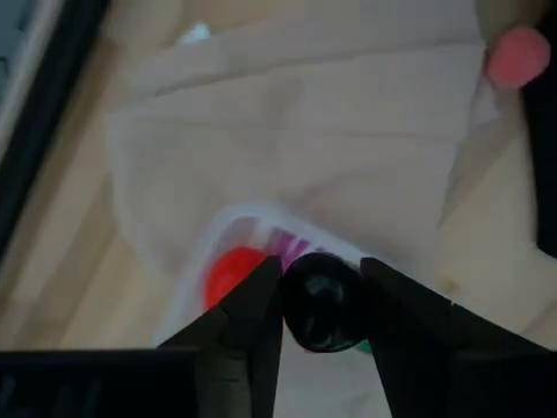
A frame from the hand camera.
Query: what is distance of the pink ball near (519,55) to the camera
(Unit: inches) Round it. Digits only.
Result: 8
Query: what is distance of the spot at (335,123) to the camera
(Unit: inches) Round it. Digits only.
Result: 10
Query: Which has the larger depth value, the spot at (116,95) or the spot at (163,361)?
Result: spot at (116,95)
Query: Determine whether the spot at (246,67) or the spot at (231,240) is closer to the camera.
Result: spot at (246,67)
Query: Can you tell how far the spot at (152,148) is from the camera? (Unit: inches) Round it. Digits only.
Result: 10
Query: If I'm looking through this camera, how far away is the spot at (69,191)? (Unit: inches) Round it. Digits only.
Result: 11
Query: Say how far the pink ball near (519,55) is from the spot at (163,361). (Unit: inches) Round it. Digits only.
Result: 10
